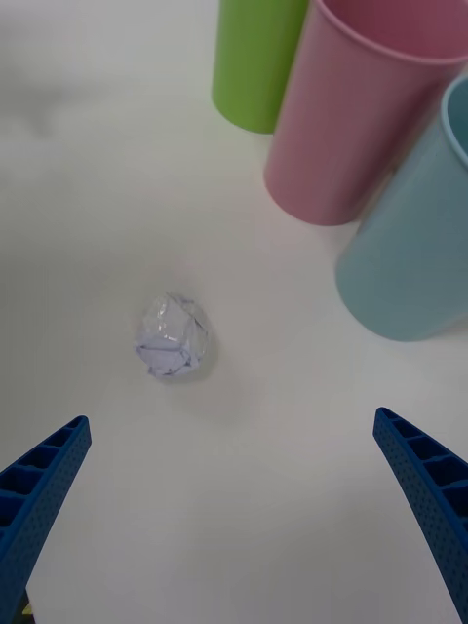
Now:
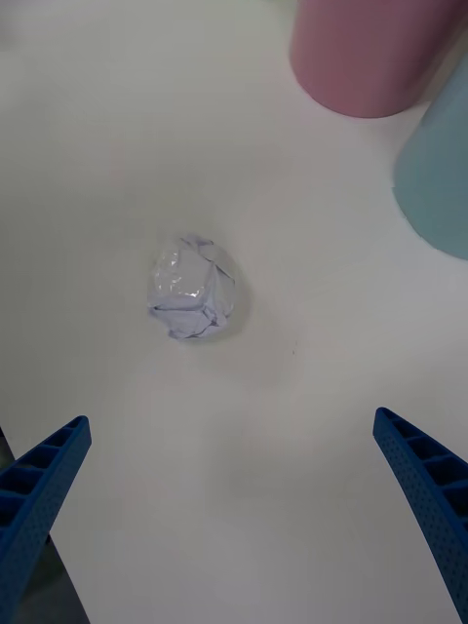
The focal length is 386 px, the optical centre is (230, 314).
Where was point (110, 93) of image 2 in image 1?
[122, 180]
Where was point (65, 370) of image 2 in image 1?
[53, 395]
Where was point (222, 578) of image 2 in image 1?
[170, 594]
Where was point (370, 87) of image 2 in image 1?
[320, 204]
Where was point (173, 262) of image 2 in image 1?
[161, 312]
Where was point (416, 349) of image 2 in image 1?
[346, 404]
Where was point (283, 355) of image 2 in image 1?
[239, 399]
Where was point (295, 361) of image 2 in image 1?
[249, 405]
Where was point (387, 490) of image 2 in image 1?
[318, 521]
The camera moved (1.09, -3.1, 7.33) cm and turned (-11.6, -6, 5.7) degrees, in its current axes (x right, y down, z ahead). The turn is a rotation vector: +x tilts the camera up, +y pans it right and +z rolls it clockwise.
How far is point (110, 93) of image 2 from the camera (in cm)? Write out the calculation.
Same point in image 1: (122, 180)
Lens distortion: small
Without the rotation = (122, 180) rotated by (11.6, 6, -5.7) degrees = (139, 100)
Disparity in x = 139 - 110 = 29 px
Pixels from centre = 139 - 230 = -91 px
Depth = (focal length * move right - pixels from centre * move ahead) / disparity = (386 * 1.09 - (-91) * 7.33) / 29 = (420.74 - (-667.03)) / 29 = 1087.77 / 29 = 37.5 cm
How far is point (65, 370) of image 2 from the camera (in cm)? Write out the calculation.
Same point in image 1: (53, 395)
Lens distortion: small
Without the rotation = (53, 395) rotated by (11.6, 6, -5.7) degrees = (108, 328)
Disparity in x = 108 - 65 = 43 px
Pixels from centre = 108 - 230 = -122 px
Depth = (focal length * move right - pixels from centre * move ahead) / disparity = (386 * 1.09 - (-122) * 7.33) / 43 = (420.74 - (-894.26)) / 43 = 1315 / 43 = 30.6 cm
